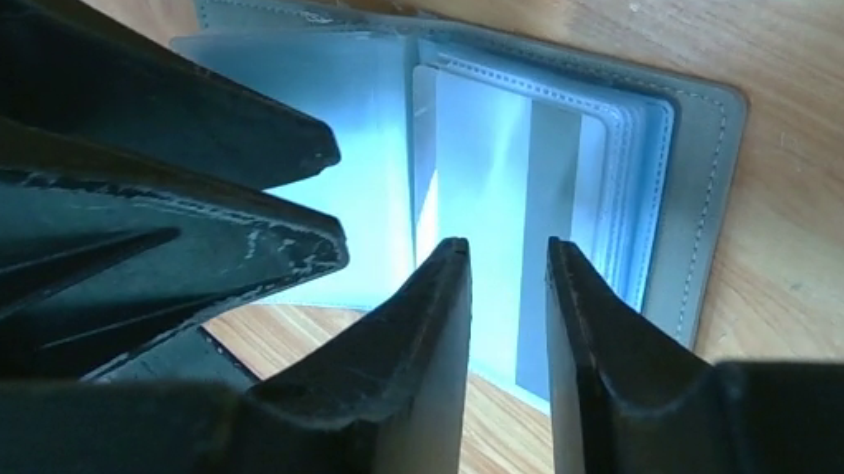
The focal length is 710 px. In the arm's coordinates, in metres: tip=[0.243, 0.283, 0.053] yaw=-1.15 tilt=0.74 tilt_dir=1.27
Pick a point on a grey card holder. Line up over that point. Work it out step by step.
Grey card holder: pixel (521, 141)
Where the gripper would land: (547, 205)
Offset right in the picture ≈ -0.007 m
Offset up in the picture ≈ 0.015 m
Picture right, in the arm's axes = (cos(yaw), sin(yaw)) = (cos(-1.15), sin(-1.15)) = (0.408, -0.913)
Picture up, in the arm's axes = (-sin(yaw), cos(yaw)) = (0.913, 0.408)
Move = offset right × picture right + offset up × picture up = -0.007 × (0.408, -0.913) + 0.015 × (0.913, 0.408) = (0.011, 0.013) m
New position = tip + move = (0.243, 0.283) + (0.011, 0.013) = (0.254, 0.296) m
Length of the move = √(0.011² + 0.013²) = 0.017 m
Lined up already (within 0.02 m)? 0.017 < 0.02, so yes
